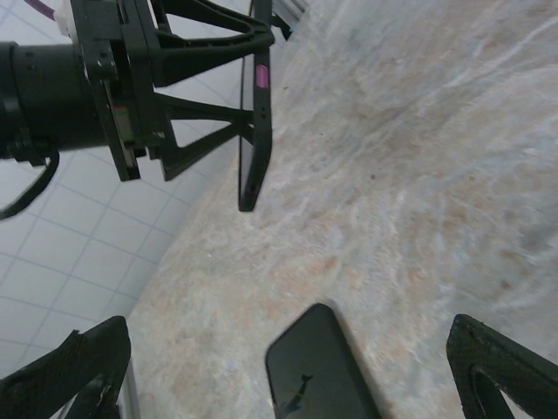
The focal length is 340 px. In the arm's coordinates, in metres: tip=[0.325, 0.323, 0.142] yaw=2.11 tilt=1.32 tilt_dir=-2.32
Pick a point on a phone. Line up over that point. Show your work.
Phone: at (316, 380)
Spot straight below the gripper: (494, 409)
Offset right in the picture ≈ -0.103 m
Offset up in the picture ≈ 0.034 m
Picture right, in the arm's axes = (cos(yaw), sin(yaw)) = (cos(2.11), sin(2.11)) = (-0.513, 0.858)
Picture up, in the arm's axes = (-sin(yaw), cos(yaw)) = (-0.858, -0.513)
Move = offset right × picture right + offset up × picture up = -0.103 × (-0.513, 0.858) + 0.034 × (-0.858, -0.513) = (0.024, -0.106) m
Target = tip + move = (0.325, 0.323) + (0.024, -0.106) = (0.349, 0.217) m
Length of the move = √(0.024² + (-0.106)²) = 0.109 m
Lined up to begin with (within 0.02 m)? 0.109 ≥ 0.02, so no
